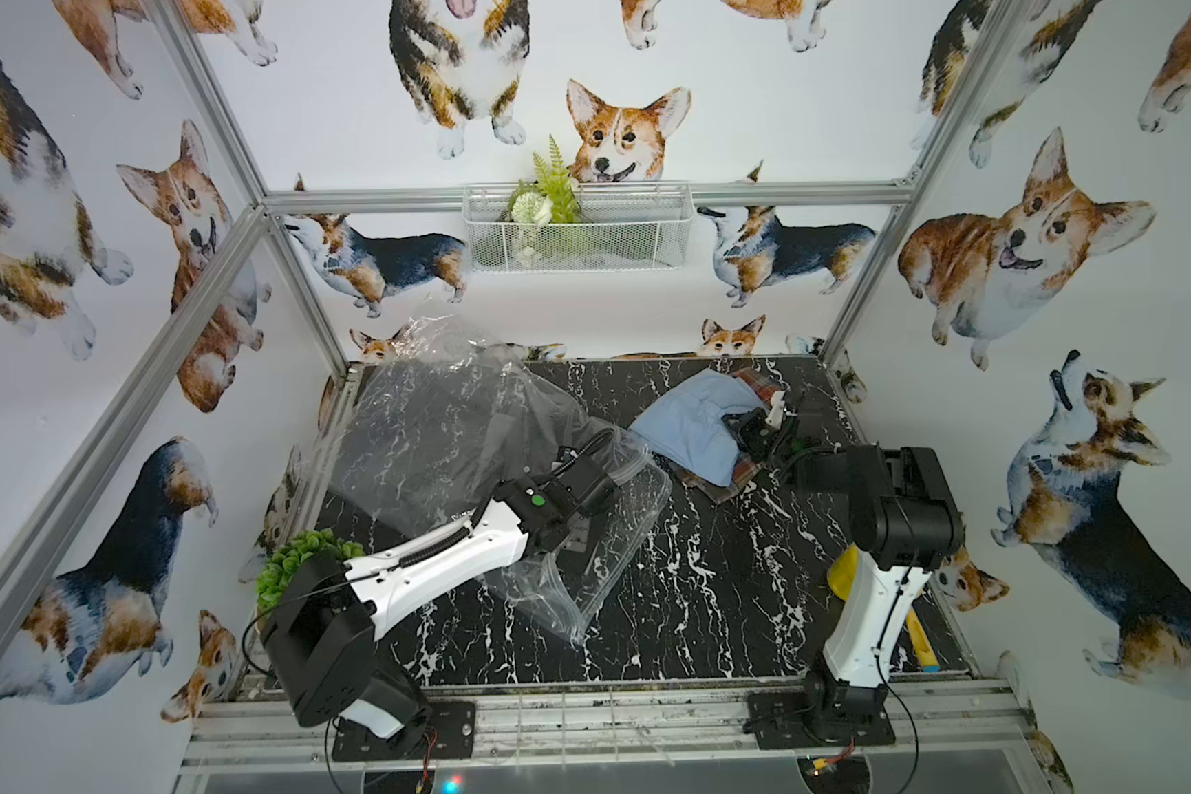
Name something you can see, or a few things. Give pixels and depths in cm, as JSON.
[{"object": "clear plastic vacuum bag", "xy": [453, 413], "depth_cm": 114.8}, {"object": "red plaid shirt", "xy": [765, 391], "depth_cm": 114.1}, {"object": "yellow dustpan", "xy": [920, 644], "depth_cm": 81.6}, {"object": "green potted plant", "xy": [322, 542], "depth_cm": 75.9}, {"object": "artificial fern with white flower", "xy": [541, 209], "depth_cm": 83.0}, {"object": "aluminium frame rail front", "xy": [981, 719], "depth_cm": 77.7}]
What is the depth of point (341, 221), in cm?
99.0
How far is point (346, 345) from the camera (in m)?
1.223
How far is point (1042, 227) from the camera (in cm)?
73.3
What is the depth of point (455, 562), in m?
0.496
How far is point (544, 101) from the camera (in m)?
0.845
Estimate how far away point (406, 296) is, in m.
1.125
